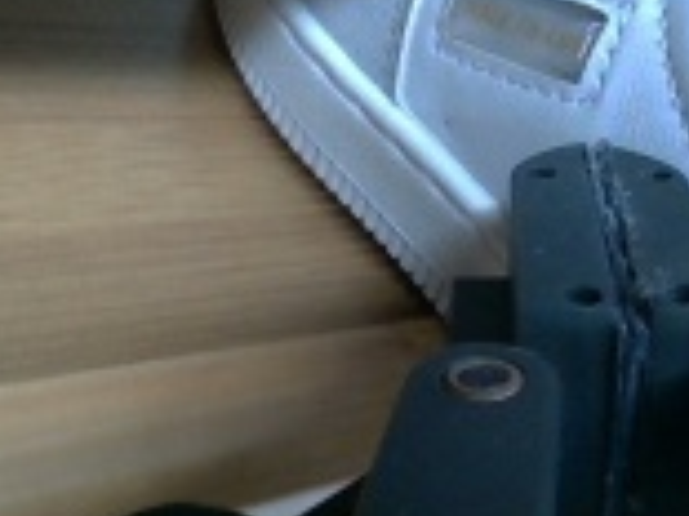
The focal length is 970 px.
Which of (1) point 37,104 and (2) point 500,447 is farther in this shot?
(1) point 37,104

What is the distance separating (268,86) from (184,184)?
2.0 cm

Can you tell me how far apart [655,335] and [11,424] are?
7.0 centimetres

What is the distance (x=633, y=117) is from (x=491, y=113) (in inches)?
0.75

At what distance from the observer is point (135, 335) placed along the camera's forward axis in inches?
4.85

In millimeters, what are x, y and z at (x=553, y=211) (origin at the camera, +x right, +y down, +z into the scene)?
(21, -5, 93)

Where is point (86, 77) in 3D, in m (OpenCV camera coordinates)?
(-0.037, -0.027, 0.150)

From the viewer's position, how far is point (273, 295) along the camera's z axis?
0.444ft

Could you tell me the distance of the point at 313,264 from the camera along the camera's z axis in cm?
13.4

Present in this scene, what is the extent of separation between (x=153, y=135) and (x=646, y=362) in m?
0.091

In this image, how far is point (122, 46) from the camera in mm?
157

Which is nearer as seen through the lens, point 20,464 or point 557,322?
point 557,322

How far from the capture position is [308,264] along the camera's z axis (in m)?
0.134

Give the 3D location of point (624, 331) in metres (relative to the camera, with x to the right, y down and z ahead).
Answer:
(0.023, 0.006, 0.078)

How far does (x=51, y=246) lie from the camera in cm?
12.8

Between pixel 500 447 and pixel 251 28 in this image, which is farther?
pixel 251 28

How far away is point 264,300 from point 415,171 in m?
0.027

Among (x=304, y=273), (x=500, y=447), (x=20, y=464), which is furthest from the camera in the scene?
(x=304, y=273)

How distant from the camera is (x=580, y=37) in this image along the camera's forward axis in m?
0.117

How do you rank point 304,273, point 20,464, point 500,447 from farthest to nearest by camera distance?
point 304,273, point 20,464, point 500,447

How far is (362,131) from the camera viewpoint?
0.132 meters

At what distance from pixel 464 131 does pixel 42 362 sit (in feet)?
0.188

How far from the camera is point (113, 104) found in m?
0.148
